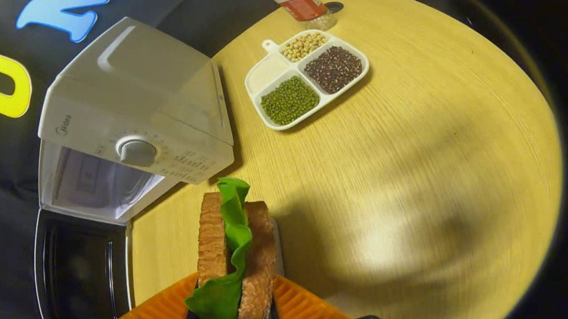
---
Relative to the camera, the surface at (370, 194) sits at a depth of 7.2 inches.
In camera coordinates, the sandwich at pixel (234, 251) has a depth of 4.1 inches.
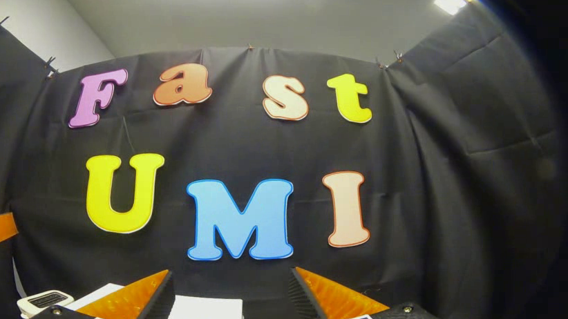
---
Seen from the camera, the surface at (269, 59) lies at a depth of 35.8 inches.
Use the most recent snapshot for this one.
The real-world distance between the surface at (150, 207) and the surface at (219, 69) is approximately 26.2 inches.
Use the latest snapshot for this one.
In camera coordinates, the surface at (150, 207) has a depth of 23.7 inches.
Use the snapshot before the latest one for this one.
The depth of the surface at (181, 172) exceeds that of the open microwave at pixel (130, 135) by 3.1 inches.
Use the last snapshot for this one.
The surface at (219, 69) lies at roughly 32.4 inches from the camera.
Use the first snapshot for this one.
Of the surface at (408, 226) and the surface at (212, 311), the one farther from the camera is the surface at (408, 226).
